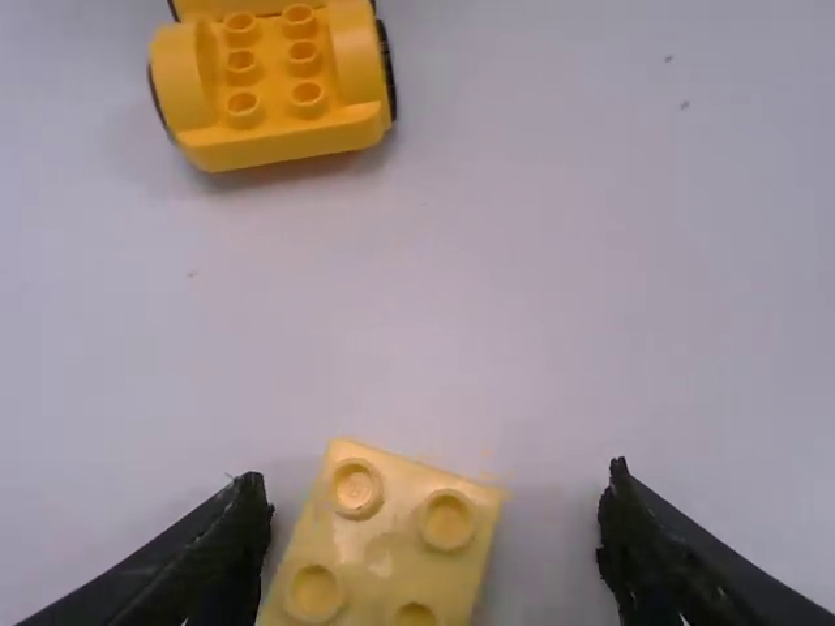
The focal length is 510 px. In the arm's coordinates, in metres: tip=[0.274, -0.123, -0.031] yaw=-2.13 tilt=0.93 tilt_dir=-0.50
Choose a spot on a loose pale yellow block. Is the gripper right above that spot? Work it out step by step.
Loose pale yellow block: at (385, 541)
Spot straight below the gripper: (431, 502)
Error right in the image ≈ -0.006 m
Error up in the image ≈ -0.007 m
Image right, in the arm's axes = (cos(yaw), sin(yaw)) = (cos(-2.13), sin(-2.13)) = (-0.531, -0.848)
Image up, in the arm's axes = (-sin(yaw), cos(yaw)) = (0.848, -0.531)
Move = error right * image right + error up * image up = -0.006 * (-0.531, -0.848) + (-0.007) * (0.848, -0.531) = (-0.003, 0.009) m
Target = tip + move = (0.274, -0.123) + (-0.003, 0.009) = (0.271, -0.114) m
Length of the move = sqrt((-0.003)^2 + 0.009^2) = 0.009 m
Lined up (within 0.02 m)? 0.009 < 0.02, so yes
